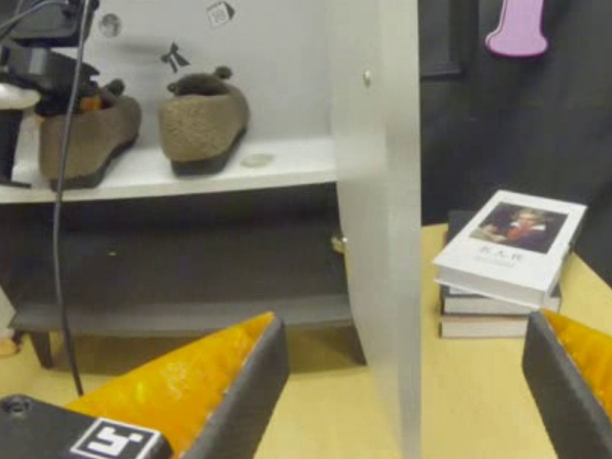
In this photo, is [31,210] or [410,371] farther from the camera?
[31,210]

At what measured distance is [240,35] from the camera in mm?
658

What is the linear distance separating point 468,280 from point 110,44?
0.668 meters

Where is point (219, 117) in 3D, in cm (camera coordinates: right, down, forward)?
(-9.2, -12.7, 48.4)

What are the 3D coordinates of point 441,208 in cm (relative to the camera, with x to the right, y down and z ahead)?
(31.1, -4.9, 108.3)

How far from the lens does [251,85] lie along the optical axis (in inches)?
27.56

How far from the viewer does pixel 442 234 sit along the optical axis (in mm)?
935

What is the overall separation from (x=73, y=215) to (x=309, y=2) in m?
0.570

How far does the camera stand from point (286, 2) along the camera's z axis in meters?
0.632

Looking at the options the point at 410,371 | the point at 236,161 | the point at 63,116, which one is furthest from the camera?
the point at 236,161

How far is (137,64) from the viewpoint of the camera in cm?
67.3

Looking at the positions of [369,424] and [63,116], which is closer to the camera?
[63,116]

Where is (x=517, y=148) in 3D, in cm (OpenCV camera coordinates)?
(47.3, -19.7, 99.4)

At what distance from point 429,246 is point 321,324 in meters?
0.423

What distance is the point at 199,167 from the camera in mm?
492

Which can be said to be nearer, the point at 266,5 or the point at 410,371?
the point at 410,371

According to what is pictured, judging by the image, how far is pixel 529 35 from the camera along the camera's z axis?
853 millimetres

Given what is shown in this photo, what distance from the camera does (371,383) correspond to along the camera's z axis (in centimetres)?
60.4

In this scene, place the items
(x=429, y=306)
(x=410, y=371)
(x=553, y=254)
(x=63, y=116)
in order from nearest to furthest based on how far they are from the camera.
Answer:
(x=410, y=371), (x=63, y=116), (x=553, y=254), (x=429, y=306)

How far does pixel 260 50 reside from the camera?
0.672 meters

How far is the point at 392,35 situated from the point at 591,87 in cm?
98.0

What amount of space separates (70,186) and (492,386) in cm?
56.2

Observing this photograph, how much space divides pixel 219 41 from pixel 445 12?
1.613 feet
